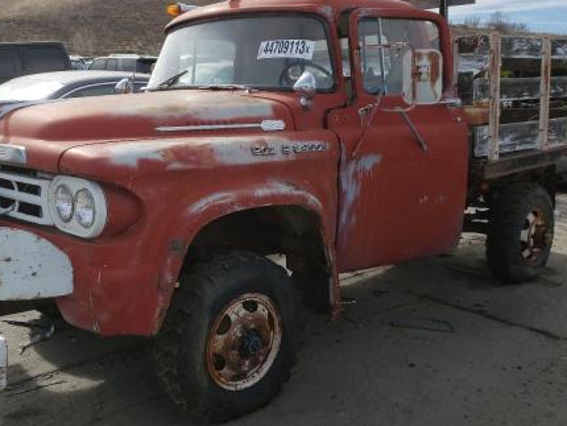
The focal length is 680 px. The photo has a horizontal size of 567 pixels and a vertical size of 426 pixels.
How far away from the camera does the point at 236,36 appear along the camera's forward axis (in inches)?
164

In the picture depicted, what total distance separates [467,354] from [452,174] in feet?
3.85

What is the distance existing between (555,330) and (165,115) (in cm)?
315

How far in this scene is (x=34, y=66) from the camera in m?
10.8

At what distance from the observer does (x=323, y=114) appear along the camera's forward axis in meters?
3.83

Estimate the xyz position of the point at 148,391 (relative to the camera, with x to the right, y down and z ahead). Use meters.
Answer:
(-0.76, 1.00, 3.79)

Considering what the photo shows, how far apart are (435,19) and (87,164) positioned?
2877 millimetres

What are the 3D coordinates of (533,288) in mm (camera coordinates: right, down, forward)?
(2031, 611, 5713)

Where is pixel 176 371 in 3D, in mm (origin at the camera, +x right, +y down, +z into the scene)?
(-501, 737, 3166)

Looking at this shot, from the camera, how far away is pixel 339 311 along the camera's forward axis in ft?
12.6

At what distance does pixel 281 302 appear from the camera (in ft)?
11.5

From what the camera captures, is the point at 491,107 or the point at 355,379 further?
the point at 491,107

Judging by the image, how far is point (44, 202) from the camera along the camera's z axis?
9.94 feet

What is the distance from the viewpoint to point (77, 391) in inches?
149

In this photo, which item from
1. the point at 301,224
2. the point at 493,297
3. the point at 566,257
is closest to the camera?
the point at 301,224

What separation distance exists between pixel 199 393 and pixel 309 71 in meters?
1.87

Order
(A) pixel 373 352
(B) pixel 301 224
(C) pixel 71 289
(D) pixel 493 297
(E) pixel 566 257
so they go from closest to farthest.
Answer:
(C) pixel 71 289 < (B) pixel 301 224 < (A) pixel 373 352 < (D) pixel 493 297 < (E) pixel 566 257

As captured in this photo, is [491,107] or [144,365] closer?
[144,365]

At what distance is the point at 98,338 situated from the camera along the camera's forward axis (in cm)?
454

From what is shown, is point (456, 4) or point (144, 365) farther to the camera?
point (456, 4)

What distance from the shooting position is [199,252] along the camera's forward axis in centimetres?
348

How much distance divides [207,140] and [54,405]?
5.51ft

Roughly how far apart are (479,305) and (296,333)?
2217 millimetres
